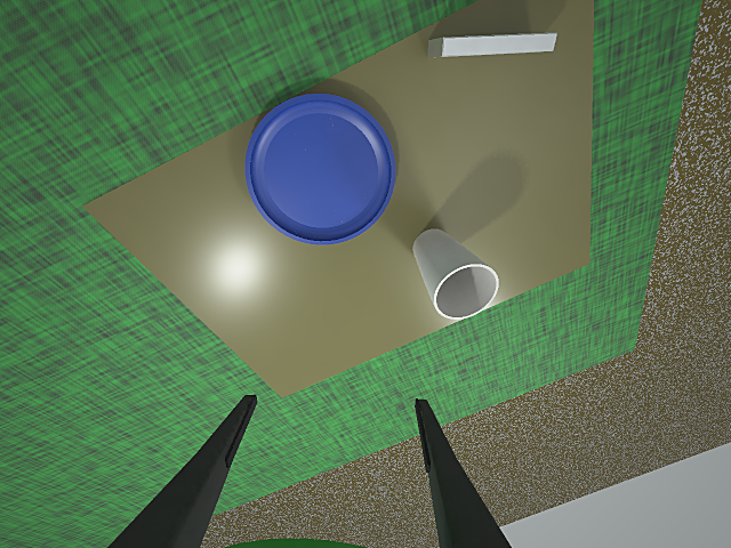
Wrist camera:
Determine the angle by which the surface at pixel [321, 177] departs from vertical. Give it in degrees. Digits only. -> 90
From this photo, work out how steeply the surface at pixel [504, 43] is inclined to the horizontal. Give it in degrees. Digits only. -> 0
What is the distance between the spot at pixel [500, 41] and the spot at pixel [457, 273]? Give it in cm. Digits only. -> 20.2
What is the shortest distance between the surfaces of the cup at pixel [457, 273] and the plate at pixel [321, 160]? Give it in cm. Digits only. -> 5.4
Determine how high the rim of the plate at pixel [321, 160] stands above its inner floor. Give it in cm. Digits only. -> 0.9
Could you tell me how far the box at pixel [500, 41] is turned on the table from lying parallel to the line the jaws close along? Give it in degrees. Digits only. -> 4
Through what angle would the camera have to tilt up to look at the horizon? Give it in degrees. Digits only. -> 56
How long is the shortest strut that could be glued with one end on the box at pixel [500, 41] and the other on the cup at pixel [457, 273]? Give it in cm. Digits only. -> 15.2
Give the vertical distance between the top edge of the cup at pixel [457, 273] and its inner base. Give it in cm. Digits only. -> 9.0
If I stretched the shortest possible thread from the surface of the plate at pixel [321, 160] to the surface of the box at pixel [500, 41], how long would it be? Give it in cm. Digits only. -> 6.3
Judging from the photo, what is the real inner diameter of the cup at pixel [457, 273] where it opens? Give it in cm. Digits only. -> 5.7
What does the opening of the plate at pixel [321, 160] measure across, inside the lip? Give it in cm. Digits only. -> 12.6
